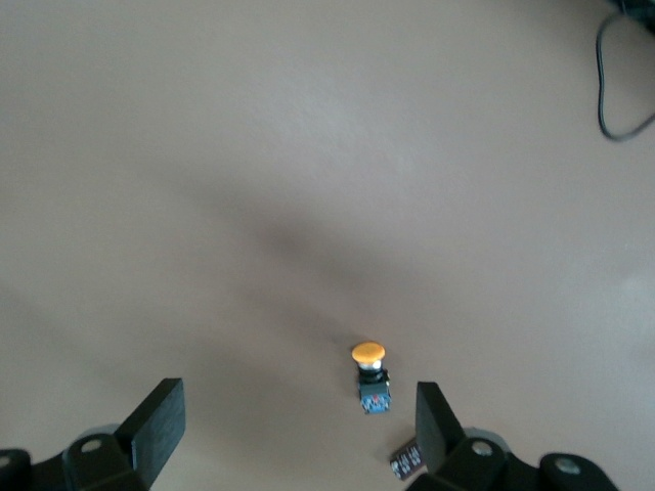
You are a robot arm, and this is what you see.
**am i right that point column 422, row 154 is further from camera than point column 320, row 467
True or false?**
false

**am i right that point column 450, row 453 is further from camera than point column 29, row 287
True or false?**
false

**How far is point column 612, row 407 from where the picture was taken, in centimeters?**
about 51.0 centimetres

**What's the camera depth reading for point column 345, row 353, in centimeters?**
about 49.5 centimetres

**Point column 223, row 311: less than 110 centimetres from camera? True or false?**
true

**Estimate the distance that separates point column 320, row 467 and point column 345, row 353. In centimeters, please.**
about 16.9 centimetres

